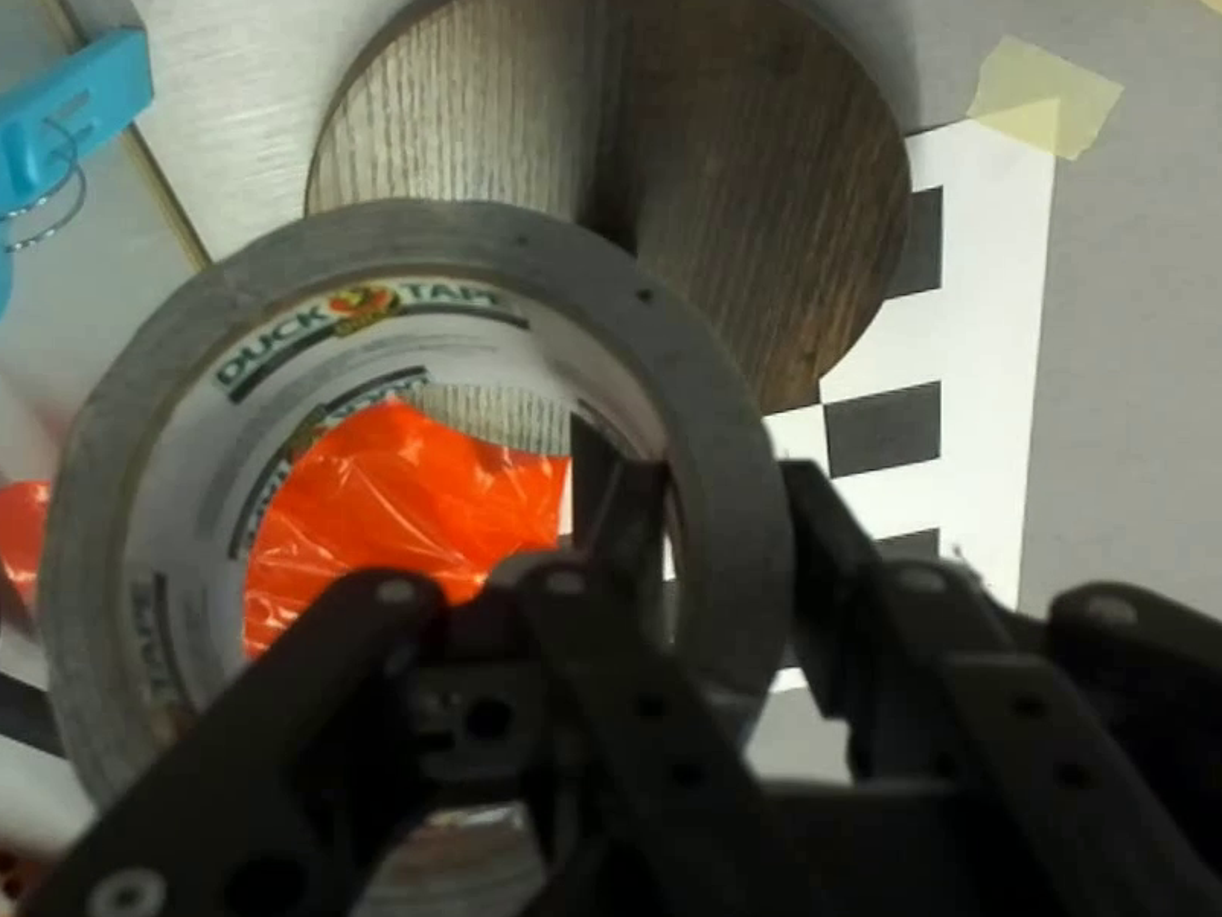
Q1. Trimming the image upward from its lower edge, which of the thick grey duct-tape roll at (401,293) or the cream tape at (1044,99) is the last to be trimmed off?
(a) the cream tape
(b) the thick grey duct-tape roll
A1. a

Q2. In a 1x2 grid whose cells are indexed by increasing x, which cell contains the thick grey duct-tape roll at (401,293), column 1 or column 0?
(a) column 1
(b) column 0
A2. b

Q3. If a photographer sorted just the thick grey duct-tape roll at (401,293) and the cream tape at (1044,99) into near and far layers, would the cream tape at (1044,99) go in the background or the foreground?
(a) the foreground
(b) the background
A3. b

Q4. In the camera view, does sliding the cream tape at (1044,99) away from the thick grey duct-tape roll at (401,293) mean moving it right or left?
(a) right
(b) left
A4. a

Q5. If both were identical tools, which would look larger to this wrist camera, the thick grey duct-tape roll at (401,293) or the cream tape at (1044,99)?
(a) the thick grey duct-tape roll
(b) the cream tape
A5. a

Q6. Where should a robot be, right or left of the cream tape at (1044,99), to pull it away from the side edge of the picture it's nearest?
(a) right
(b) left
A6. b

